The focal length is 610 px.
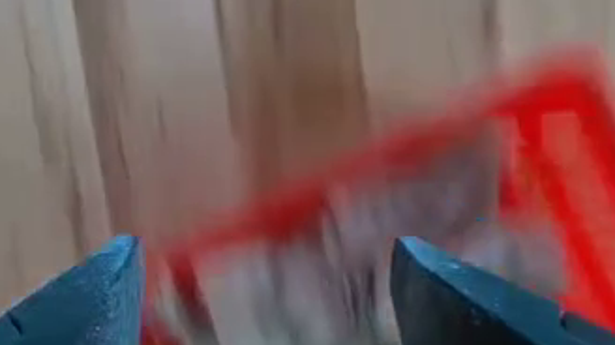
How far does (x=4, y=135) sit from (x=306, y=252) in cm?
10.7

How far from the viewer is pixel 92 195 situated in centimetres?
19.7

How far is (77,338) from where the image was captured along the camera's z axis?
68 mm

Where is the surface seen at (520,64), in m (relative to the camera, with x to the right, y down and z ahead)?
(0.067, -0.035, 0.206)

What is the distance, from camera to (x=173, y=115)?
197mm

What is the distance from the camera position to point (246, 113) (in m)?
0.199

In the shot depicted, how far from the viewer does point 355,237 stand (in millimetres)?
199

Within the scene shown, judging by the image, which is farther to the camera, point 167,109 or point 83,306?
point 167,109

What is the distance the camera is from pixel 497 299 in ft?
0.277

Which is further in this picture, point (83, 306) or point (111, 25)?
point (111, 25)

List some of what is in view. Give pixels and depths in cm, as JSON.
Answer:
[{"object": "basket", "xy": [582, 173], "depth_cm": 17.4}]

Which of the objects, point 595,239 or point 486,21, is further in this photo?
point 486,21

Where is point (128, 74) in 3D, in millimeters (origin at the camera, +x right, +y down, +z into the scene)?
(-59, -32, 194)

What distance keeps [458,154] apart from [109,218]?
0.114 meters

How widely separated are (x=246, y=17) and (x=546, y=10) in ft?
0.313

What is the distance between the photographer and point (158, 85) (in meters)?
0.195

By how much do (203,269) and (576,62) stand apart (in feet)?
0.447

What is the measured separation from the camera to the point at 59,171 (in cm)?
19.5
